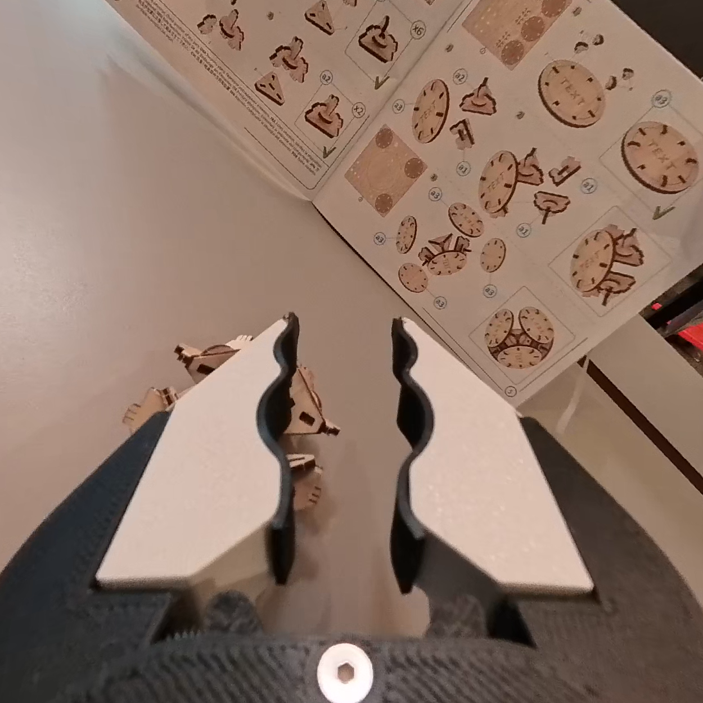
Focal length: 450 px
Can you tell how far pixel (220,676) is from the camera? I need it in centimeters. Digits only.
5
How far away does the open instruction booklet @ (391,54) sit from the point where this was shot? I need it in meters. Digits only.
0.25
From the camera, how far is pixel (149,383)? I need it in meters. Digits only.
0.17
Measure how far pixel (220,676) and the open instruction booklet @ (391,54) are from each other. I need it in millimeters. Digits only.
287
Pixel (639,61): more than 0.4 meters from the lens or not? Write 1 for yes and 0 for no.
0
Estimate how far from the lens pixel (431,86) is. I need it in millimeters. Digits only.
251
